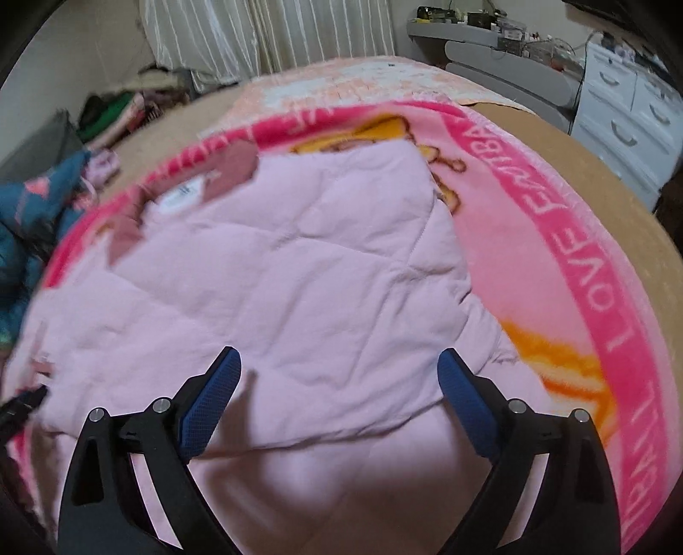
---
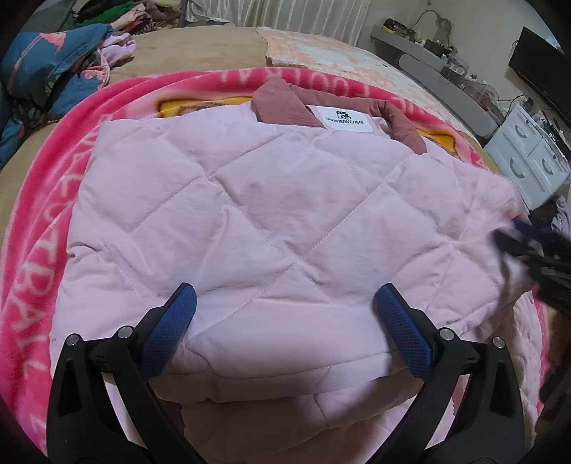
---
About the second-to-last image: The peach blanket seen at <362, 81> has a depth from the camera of 56.1cm.
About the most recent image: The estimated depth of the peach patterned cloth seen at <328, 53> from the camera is 61.9cm.
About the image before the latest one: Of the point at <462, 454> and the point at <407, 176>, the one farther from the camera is the point at <407, 176>.
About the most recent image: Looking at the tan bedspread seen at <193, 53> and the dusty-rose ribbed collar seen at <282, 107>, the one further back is the tan bedspread.
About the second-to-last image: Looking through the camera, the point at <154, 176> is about 33.3cm away.
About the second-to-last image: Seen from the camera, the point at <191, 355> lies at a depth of 11.9cm.
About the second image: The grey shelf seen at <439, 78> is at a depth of 105.7cm.
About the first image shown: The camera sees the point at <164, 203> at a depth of 27.8cm.
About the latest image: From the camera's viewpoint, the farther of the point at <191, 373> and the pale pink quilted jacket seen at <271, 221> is the pale pink quilted jacket seen at <271, 221>.
